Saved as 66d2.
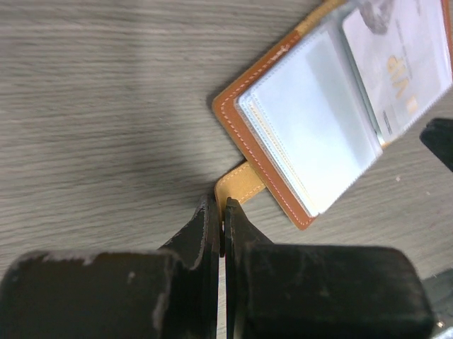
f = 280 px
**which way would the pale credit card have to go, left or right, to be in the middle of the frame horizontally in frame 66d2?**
left

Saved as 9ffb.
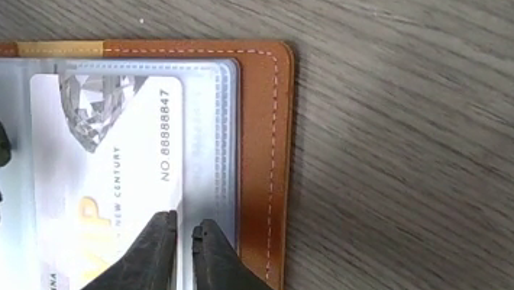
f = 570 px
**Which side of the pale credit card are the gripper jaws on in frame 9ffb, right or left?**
right

